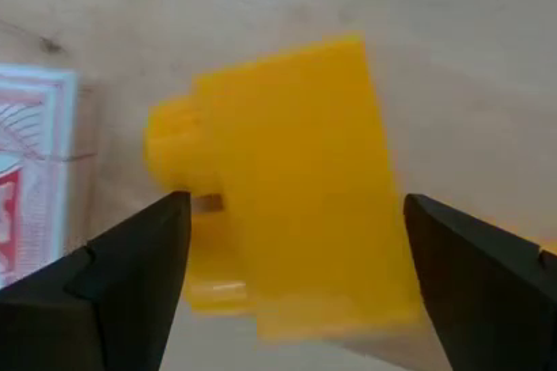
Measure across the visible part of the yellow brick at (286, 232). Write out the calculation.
Physical span ≈ 6.6 cm
Edge pixels: (244, 63), (313, 337)
Span in the image = sqrt((313 - 244)^2 + (337 - 63)^2) = 283 px
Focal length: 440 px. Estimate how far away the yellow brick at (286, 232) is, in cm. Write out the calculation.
Depth = focal length * physical span / span in the image = 440 * 6.6 / 283 = 10.3 cm
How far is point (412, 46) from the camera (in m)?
0.133
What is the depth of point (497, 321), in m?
0.071
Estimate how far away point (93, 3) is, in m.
0.129
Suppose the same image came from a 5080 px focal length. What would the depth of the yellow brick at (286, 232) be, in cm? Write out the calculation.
Depth = focal length * physical span / span in the image = 5080 * 6.6 / 283 = 118.5 cm
